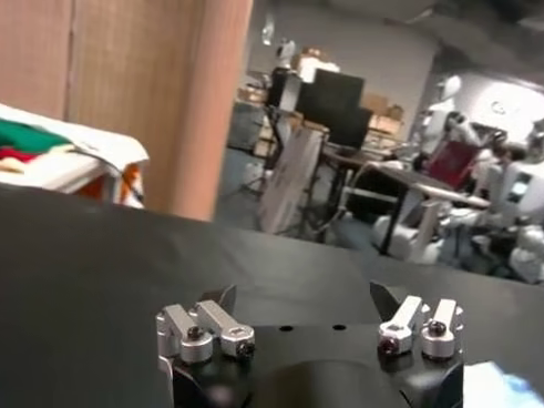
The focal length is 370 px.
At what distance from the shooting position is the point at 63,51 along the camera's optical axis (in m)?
1.49

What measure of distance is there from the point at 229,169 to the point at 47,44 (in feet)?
10.40

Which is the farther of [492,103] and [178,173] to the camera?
[492,103]

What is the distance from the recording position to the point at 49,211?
1.615 ft

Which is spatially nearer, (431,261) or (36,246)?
(36,246)

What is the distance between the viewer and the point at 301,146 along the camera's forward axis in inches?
99.73

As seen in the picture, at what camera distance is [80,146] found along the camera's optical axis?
0.81 metres

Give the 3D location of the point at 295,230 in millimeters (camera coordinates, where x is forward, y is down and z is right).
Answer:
(2470, 176, 161)

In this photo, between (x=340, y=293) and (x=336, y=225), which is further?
(x=336, y=225)

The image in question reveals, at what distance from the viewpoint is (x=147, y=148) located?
1785 millimetres

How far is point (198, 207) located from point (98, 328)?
129.1 centimetres

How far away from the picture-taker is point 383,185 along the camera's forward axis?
3970 mm

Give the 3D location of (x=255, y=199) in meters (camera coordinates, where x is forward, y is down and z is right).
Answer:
(3.650, -0.050, -0.160)

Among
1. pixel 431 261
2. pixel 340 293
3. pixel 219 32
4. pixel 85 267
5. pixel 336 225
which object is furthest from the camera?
pixel 336 225

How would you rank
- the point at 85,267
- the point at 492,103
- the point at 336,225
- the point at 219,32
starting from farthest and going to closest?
the point at 492,103 → the point at 336,225 → the point at 219,32 → the point at 85,267

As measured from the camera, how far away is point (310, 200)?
7.650 feet

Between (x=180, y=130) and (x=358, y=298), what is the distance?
156.7cm

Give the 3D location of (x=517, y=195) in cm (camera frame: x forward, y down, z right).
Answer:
(176.6, -4.2, 124.6)

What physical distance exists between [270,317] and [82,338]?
0.17 metres

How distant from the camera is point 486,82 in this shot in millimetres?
5969

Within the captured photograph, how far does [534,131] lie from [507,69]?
5.26m

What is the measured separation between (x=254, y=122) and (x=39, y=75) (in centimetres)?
425.1

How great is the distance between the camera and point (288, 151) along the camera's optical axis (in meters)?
2.84
